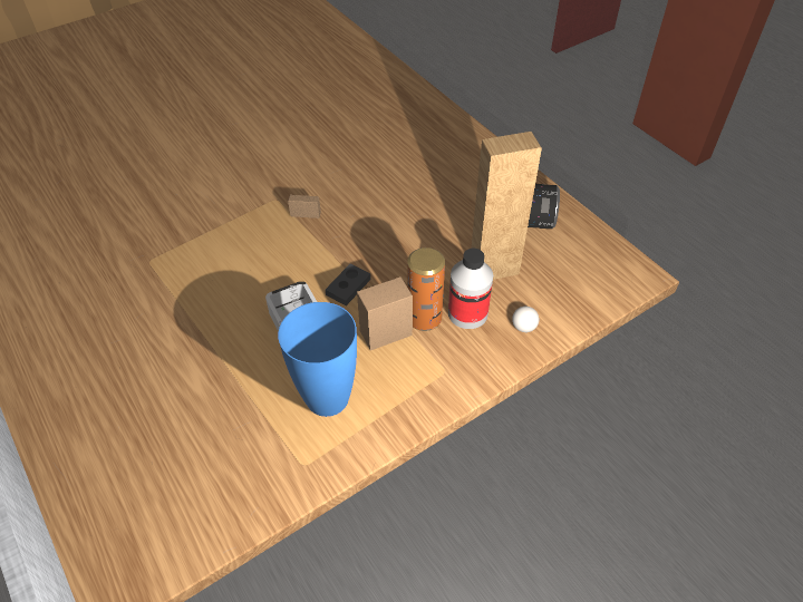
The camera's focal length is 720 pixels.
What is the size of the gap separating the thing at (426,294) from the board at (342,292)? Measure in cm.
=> 8.9
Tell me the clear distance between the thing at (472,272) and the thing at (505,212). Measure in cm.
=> 3.4
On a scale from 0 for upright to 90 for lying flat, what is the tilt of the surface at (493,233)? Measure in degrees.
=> 0
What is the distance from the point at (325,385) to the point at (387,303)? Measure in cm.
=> 16.2
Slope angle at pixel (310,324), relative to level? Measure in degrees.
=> 86
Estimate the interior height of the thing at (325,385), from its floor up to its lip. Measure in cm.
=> 14.9
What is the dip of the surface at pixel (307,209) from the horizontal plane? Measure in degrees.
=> 90
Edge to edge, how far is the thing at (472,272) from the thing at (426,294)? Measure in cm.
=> 1.1
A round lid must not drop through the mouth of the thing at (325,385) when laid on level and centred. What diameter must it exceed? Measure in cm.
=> 9.5
